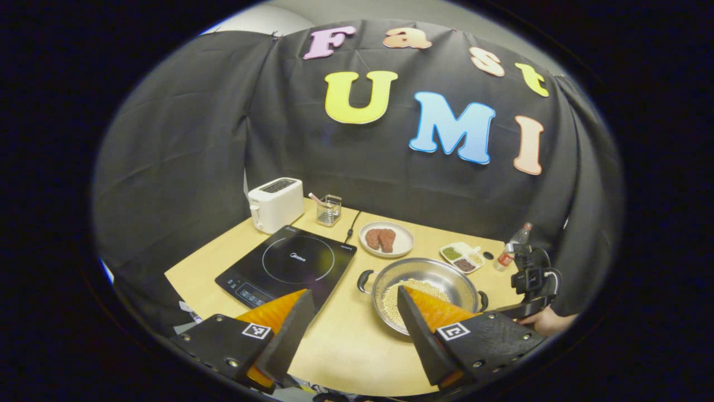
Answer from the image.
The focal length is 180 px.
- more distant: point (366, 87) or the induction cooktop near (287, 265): point (366, 87)
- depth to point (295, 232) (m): 0.597
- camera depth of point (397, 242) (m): 0.670
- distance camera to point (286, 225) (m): 0.627
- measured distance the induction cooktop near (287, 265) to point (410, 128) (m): 0.741
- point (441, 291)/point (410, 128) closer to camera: point (441, 291)
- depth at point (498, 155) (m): 0.590
